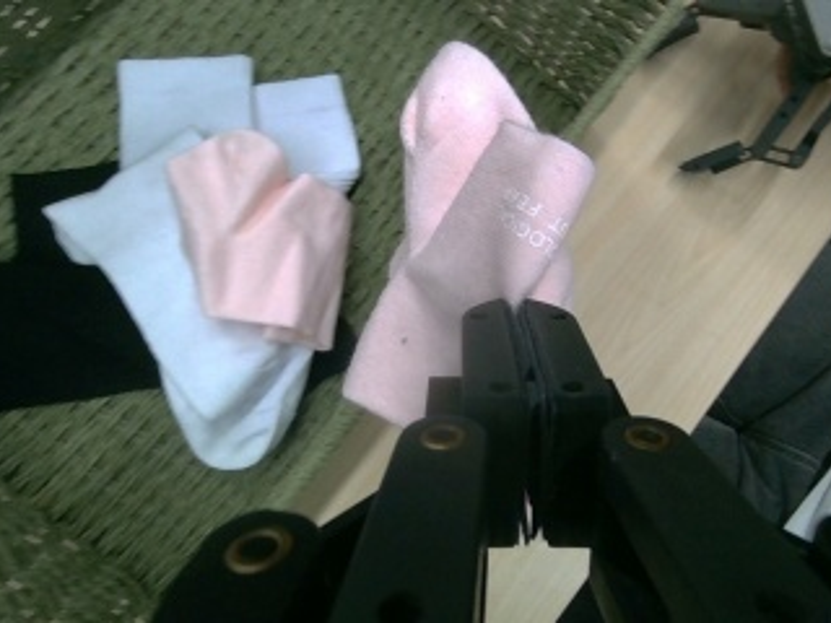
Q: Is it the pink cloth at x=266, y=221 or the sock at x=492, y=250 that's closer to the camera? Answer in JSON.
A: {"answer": "sock"}
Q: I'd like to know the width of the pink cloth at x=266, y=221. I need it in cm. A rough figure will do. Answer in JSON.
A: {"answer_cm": 8}
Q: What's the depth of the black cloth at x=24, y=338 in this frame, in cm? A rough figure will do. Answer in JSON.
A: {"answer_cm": 28}
